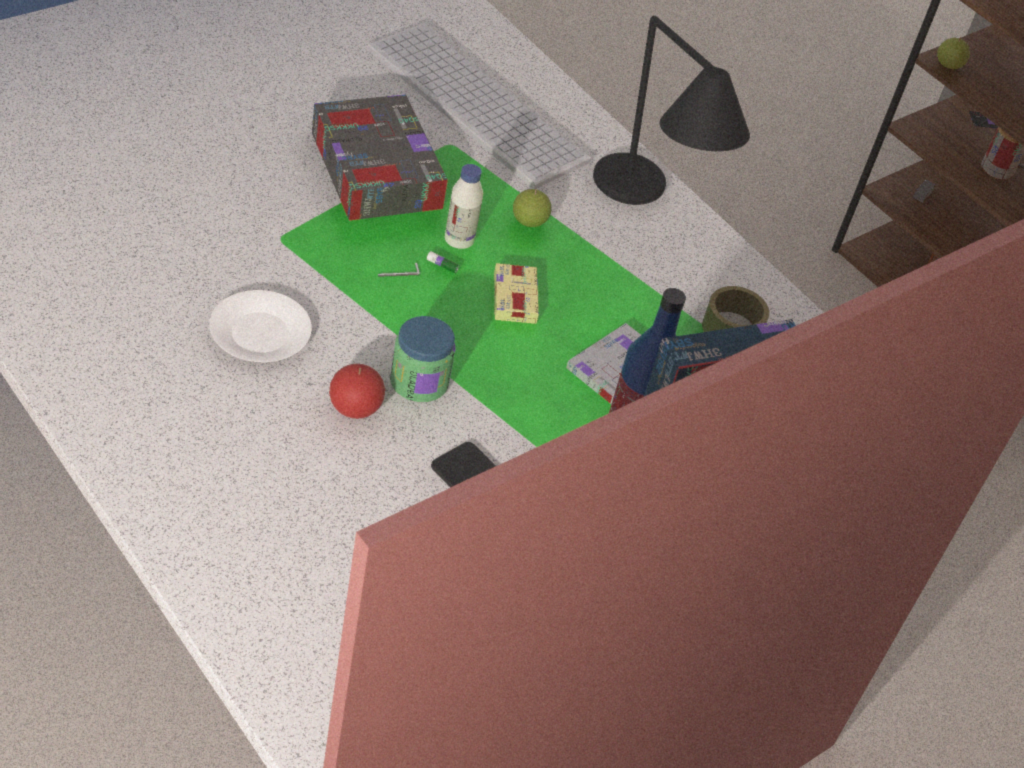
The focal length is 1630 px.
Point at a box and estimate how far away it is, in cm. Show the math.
Location: (516, 293)
Opposite edges: (494, 293), (537, 293)
Apparent span = 537 − 494 = 43 px
Real span ≈ 6.5 cm
Distance from the camera = focal length × real span / apparent span = 1630 × 6.5 / 43 = 246.4 cm
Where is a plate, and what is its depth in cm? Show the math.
Location: (260, 326)
Opposite edges: (209, 326), (310, 326)
Apparent span = 310 − 209 = 101 px
Real span ≈ 14.3 cm
Distance from the camera = focal length × real span / apparent span = 1630 × 14.3 / 101 = 230.8 cm
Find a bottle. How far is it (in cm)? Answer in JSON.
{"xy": [464, 208], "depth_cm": 247.5}
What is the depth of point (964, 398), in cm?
211.4
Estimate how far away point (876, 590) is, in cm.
246.6
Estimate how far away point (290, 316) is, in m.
2.364
